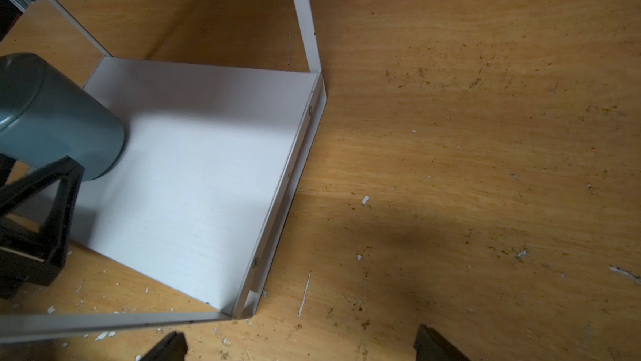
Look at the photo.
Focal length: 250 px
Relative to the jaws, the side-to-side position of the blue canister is 18.5 cm left.
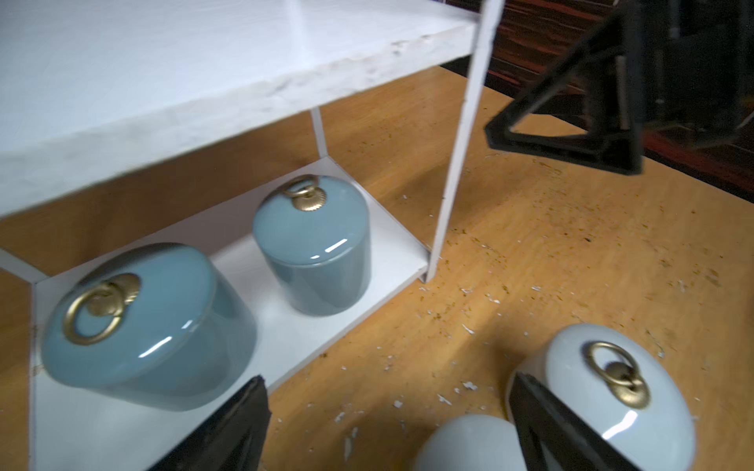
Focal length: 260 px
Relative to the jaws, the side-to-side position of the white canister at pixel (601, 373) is 11.4 cm right.
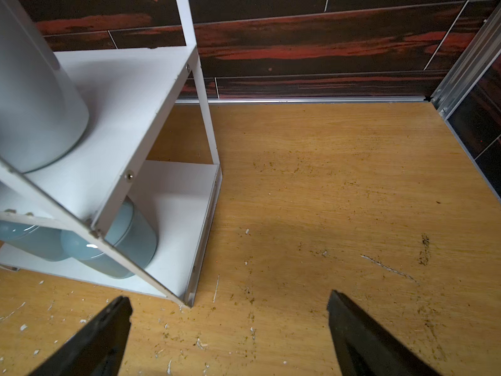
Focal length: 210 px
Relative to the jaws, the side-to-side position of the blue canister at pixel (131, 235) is 10.0 cm left.
